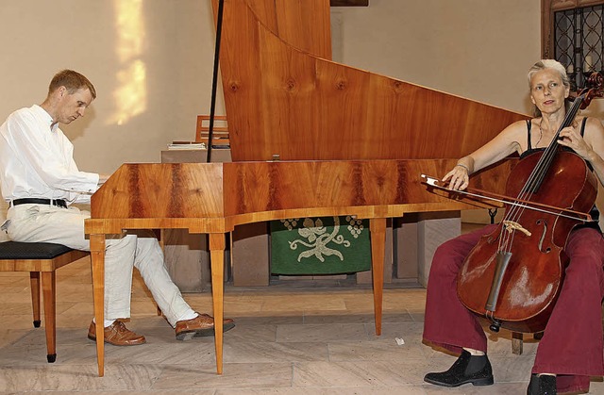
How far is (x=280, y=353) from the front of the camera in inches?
119

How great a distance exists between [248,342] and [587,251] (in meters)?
1.47

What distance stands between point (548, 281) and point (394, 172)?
935 millimetres

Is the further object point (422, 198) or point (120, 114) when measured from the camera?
point (120, 114)

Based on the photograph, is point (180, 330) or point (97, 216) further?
point (180, 330)

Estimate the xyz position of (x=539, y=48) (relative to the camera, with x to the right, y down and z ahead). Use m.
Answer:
(2.11, -1.33, 6.86)

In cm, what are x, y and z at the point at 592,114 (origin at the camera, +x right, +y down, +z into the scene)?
(224, -64, 596)

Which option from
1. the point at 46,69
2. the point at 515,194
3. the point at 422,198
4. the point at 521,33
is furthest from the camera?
the point at 521,33

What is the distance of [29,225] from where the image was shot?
3014 mm

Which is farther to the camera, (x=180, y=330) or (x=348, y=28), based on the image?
(x=348, y=28)

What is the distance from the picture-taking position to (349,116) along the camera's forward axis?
3125 millimetres

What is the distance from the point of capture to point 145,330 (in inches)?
136

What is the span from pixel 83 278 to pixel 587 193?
3411 mm

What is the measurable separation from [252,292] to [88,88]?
1.68 meters

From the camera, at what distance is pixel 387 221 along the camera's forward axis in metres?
4.48

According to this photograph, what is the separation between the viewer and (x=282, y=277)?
4609mm

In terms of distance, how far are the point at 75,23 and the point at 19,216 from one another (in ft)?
11.2

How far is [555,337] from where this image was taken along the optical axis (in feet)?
7.28

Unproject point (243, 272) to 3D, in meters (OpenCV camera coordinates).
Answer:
(-0.34, 0.44, 4.49)

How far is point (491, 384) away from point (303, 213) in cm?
89

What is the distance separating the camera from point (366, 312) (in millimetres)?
3777

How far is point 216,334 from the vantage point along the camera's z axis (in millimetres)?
2688

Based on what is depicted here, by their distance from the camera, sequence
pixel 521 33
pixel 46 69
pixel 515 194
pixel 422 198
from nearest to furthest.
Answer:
pixel 515 194 → pixel 422 198 → pixel 46 69 → pixel 521 33
